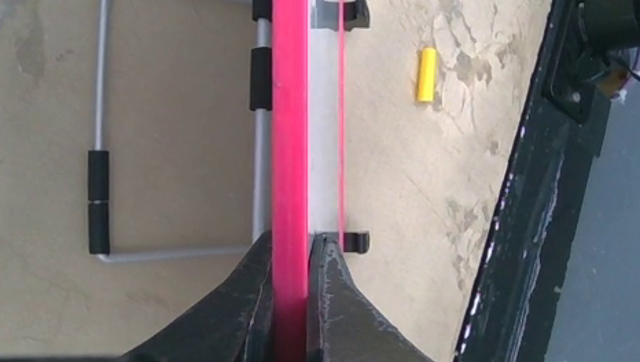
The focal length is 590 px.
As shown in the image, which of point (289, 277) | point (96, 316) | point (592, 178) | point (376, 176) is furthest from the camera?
point (592, 178)

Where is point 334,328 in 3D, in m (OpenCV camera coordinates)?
(0.002, 0.022, 0.088)

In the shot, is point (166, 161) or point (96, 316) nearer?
point (96, 316)

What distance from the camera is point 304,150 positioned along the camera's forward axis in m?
0.10

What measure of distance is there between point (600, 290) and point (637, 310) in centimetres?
8.7

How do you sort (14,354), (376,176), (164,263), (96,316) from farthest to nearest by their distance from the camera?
(376,176) → (164,263) → (96,316) → (14,354)

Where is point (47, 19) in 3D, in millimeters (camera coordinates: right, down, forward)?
(-136, -81, 292)

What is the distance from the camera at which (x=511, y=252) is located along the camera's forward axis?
0.52 meters

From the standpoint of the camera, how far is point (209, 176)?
34.8 cm

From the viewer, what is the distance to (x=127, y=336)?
12.62 inches

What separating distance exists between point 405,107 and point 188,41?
0.581 ft

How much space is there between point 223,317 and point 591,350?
59.4 centimetres

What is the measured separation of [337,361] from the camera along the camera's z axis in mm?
75

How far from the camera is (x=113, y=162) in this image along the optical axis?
0.31 metres

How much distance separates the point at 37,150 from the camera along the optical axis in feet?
0.96

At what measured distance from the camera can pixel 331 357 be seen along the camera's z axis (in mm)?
76

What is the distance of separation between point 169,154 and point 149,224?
4.0 centimetres

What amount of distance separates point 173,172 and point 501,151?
0.30 m

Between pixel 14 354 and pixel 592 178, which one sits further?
pixel 592 178

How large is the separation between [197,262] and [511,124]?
0.32m

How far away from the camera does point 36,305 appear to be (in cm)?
29.4

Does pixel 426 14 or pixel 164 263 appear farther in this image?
pixel 426 14

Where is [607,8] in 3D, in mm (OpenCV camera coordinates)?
(268, -160, 534)
